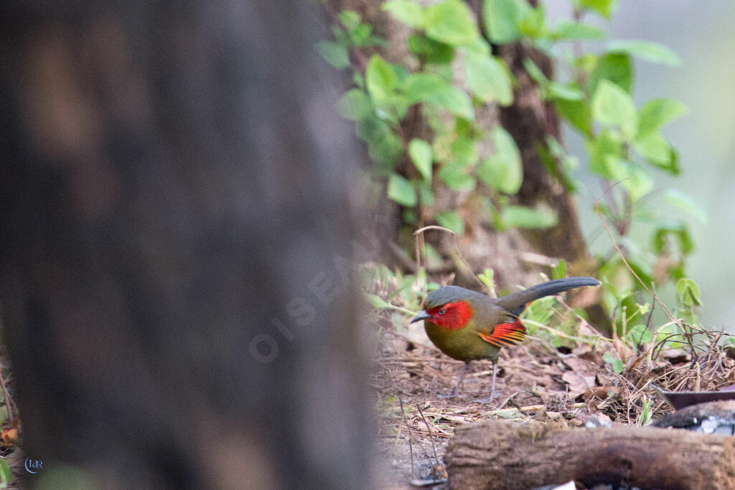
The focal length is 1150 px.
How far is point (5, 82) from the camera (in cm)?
63.8
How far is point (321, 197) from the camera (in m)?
0.660
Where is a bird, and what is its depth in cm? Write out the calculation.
Location: (483, 320)
Edge pixels: (428, 338), (599, 282)
Size in pixels = sqrt((599 - 428)^2 + (338 - 282)^2) = 180 px
True size ≈ 18.9 cm
Depth = focal length * true size / size in pixels = 1150 * 18.9 / 180 = 120.8 cm
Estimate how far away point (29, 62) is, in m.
0.637
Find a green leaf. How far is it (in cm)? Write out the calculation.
Location: (645, 52)
Edge pixels: (608, 42), (680, 59)
Size in pixels = sqrt((680 - 608)^2 + (59 - 42)^2) = 74 px
True size ≈ 11.2 cm
Depth = focal length * true size / size in pixels = 1150 * 11.2 / 74 = 174.1 cm
